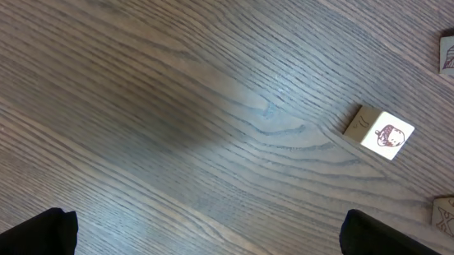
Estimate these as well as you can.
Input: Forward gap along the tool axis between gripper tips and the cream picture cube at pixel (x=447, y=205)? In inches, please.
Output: 4.5 inches forward.
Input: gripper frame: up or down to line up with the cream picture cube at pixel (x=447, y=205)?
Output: Down.
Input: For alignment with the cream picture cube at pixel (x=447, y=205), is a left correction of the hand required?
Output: no
